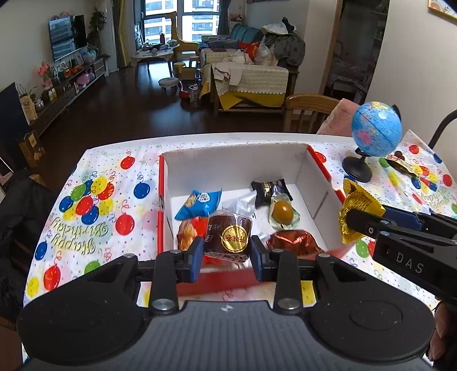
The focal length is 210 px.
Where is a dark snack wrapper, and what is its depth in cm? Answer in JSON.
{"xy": [403, 167], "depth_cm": 53.2}
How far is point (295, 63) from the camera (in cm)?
174.1
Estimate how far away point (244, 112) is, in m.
2.255
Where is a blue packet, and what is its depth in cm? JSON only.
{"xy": [200, 203], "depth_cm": 36.5}
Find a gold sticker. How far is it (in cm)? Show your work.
Location: (230, 238)
Opposite edges: (222, 241), (247, 237)
Size in the image = √((247 − 222)² + (241 − 237)²) = 25 px
Physical size ≈ 1.8 cm
Depth = focal length × physical size ÷ size in the image = 210 × 1.8 ÷ 25 = 15.1 cm
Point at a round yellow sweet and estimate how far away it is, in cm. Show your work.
Location: (283, 213)
Opposite edges: (280, 223), (286, 201)
Size in the image = √((286 − 280)² + (223 − 201)²) = 23 px
Physical size ≈ 4.3 cm
Depth = focal length × physical size ÷ size in the image = 210 × 4.3 ÷ 23 = 39.3 cm
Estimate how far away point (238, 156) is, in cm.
39.5
